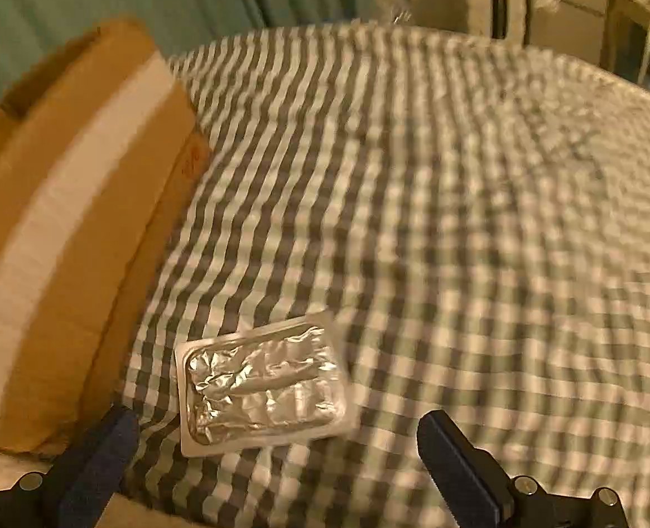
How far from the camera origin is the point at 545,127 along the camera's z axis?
216 mm

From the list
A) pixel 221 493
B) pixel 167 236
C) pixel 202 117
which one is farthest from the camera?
pixel 202 117

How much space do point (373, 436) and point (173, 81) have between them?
263 millimetres

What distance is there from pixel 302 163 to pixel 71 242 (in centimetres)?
15.7

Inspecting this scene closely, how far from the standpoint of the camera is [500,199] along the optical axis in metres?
0.19

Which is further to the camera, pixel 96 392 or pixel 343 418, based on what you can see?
pixel 96 392

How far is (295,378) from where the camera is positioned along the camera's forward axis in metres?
0.16

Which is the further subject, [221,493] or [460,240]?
[460,240]

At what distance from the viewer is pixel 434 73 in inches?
10.59

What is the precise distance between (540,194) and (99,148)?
268mm

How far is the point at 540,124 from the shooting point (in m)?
0.22

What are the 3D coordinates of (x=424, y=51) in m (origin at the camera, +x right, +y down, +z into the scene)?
(0.105, -0.215, 0.287)

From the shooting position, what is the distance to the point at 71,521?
4.2 centimetres

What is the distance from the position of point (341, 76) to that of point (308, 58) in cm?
5.3

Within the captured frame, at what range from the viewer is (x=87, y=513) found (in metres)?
0.05

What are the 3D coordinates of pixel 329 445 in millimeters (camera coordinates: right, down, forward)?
(4, 80, 138)

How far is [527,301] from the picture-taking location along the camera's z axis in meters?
0.16

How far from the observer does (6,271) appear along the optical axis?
0.11 m

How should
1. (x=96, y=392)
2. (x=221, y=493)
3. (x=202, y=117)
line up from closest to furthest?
(x=221, y=493), (x=96, y=392), (x=202, y=117)

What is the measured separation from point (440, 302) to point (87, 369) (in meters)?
0.20

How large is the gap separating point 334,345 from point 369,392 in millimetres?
29

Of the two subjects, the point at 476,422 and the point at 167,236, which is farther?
the point at 167,236

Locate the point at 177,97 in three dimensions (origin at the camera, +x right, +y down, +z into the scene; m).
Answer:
(-0.105, -0.129, 0.220)
